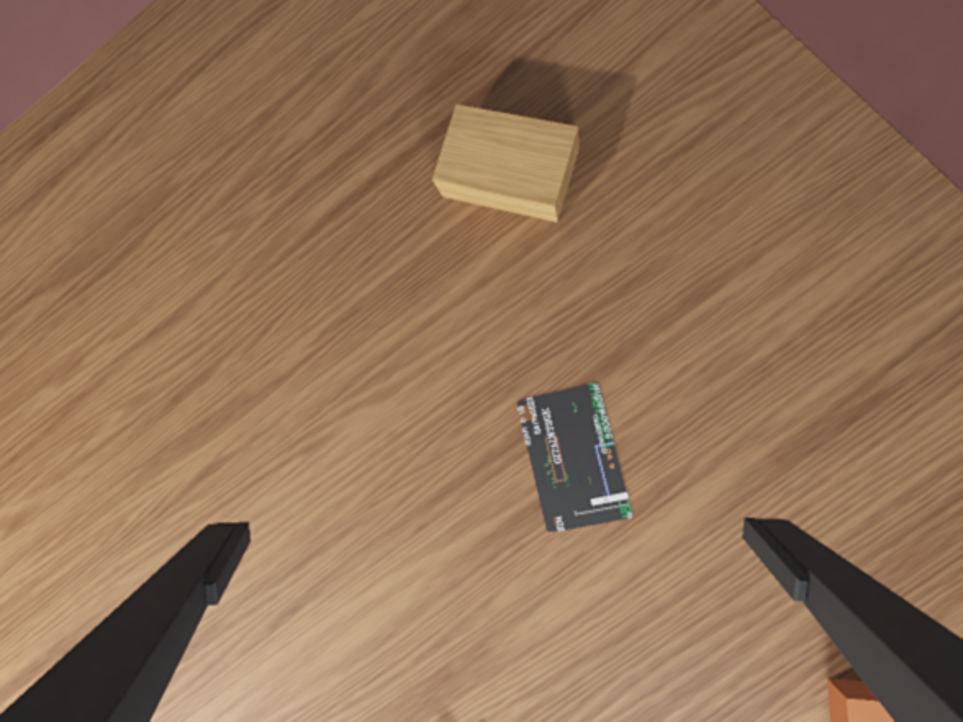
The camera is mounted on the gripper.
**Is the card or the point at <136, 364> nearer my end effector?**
The nearer one: the card.

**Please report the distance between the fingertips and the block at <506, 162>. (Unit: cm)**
32.4 cm.

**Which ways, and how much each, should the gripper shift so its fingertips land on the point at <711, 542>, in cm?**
It's 14.9 cm right, 14.2 cm down and 22.5 cm forward.

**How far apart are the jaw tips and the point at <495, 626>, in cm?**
The point at <495, 626> is 30.9 cm away.

